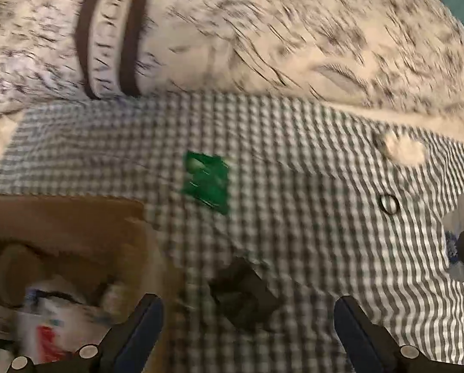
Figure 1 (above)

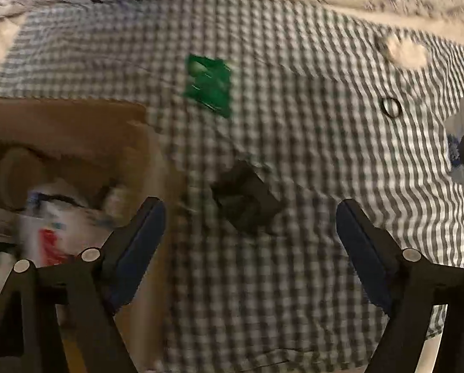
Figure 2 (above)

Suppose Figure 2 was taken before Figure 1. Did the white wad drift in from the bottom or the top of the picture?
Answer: The top
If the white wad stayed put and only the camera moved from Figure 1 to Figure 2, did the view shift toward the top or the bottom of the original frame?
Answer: The bottom
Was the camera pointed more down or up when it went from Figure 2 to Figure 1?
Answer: Up
